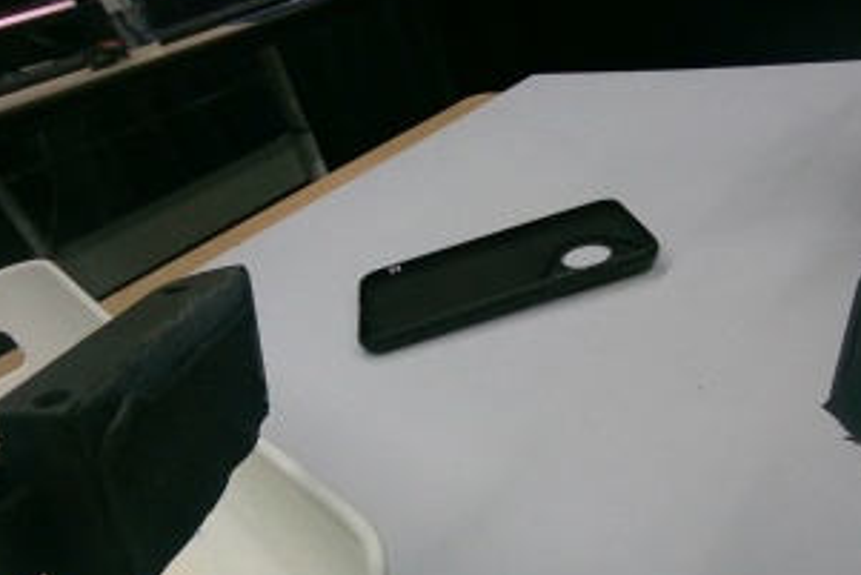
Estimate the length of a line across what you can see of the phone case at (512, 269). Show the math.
Physical size ≈ 17.0 cm
Edges: (361, 316), (645, 228)
Size in the image = √((645 - 361)² + (316 - 228)²) = 297 px
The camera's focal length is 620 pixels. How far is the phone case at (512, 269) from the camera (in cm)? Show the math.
Distance from the camera = focal length × physical size / size in the image = 620 × 17.0 / 297 = 35.5 cm
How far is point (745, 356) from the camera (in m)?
0.26
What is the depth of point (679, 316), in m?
0.30
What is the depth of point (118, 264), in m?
1.62
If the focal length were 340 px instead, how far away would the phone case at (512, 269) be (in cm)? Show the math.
Distance from the camera = focal length × physical size / size in the image = 340 × 17.0 / 297 = 19.5 cm
